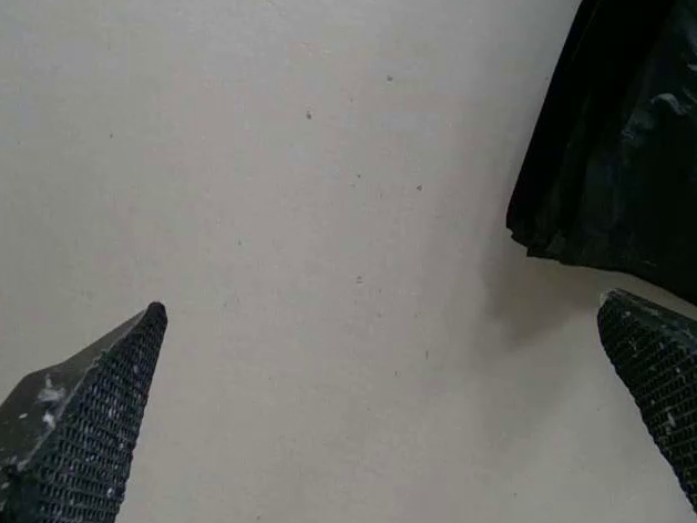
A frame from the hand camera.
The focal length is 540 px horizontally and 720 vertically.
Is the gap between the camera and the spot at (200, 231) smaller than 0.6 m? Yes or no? Yes
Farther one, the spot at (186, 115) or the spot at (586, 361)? The spot at (586, 361)
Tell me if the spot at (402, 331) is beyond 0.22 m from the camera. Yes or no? Yes
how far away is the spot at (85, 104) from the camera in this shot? Approximately 0.379 m
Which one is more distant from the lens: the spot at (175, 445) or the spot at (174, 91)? The spot at (175, 445)
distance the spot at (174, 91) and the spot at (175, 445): Approximately 0.221 m
